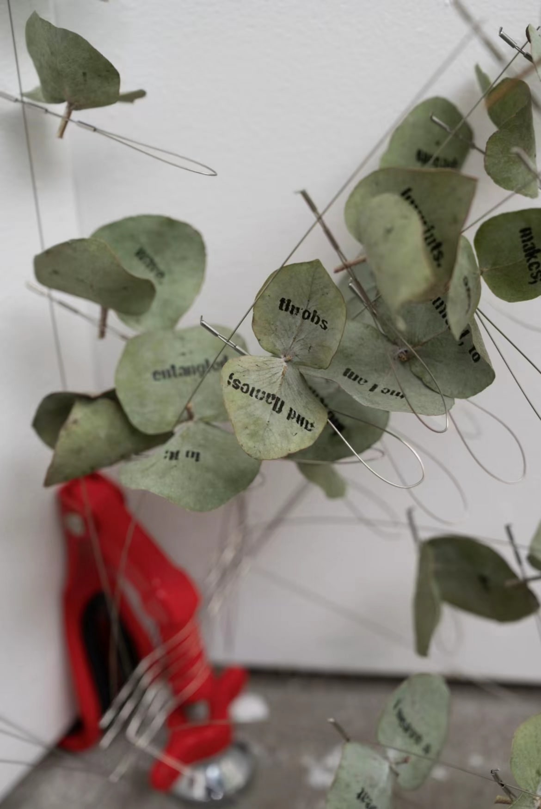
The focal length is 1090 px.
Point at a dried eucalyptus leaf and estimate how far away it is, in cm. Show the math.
Location: (378, 374)
Edges: (339, 349), (440, 412)
Size in the image = sqrt((440 - 339)^2 + (412 - 349)^2) = 119 px
Real size: about 4.3 cm
Distance = focal length * real size / size in the image = 1090 * 4.3 / 119 = 39.4 cm
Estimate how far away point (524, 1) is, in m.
0.447
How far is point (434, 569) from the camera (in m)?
0.499
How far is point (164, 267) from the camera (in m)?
0.454
